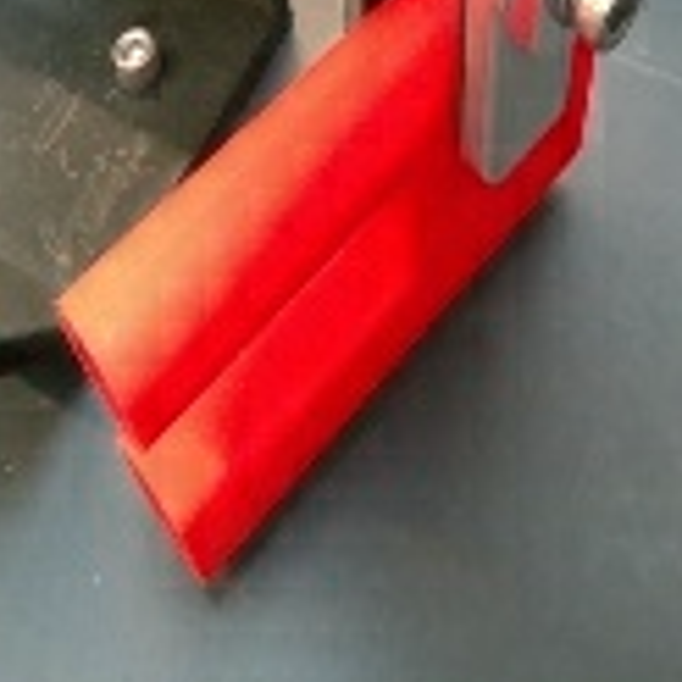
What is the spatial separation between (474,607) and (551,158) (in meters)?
0.068

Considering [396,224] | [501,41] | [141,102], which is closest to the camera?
[501,41]

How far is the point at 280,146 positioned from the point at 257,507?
0.049m

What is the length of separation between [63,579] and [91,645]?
0.44 inches

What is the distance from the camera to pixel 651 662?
0.148 meters

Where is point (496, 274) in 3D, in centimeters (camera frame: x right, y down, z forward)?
(3.3, -1.1, 17.9)

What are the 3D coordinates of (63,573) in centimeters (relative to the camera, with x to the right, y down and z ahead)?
(-4.9, 3.1, 16.3)

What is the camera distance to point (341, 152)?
0.431 ft

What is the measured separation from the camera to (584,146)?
0.625ft

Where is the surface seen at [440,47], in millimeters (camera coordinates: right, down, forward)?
(16, -35, 136)

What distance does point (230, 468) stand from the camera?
0.488ft

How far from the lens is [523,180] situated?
0.169 meters

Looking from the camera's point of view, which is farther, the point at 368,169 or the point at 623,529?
the point at 623,529

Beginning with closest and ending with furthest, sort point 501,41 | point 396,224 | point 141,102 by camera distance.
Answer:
point 501,41, point 396,224, point 141,102

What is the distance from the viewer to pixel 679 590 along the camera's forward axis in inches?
5.97

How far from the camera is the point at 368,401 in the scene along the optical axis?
0.171 metres

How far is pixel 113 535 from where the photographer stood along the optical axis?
0.165 meters

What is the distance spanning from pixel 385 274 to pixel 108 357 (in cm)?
5.4

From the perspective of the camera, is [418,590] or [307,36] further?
[307,36]

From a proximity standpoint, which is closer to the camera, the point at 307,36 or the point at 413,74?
the point at 413,74

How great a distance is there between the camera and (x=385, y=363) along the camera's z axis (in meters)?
0.162

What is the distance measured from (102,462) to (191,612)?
29mm

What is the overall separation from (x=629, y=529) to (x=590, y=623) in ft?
0.050
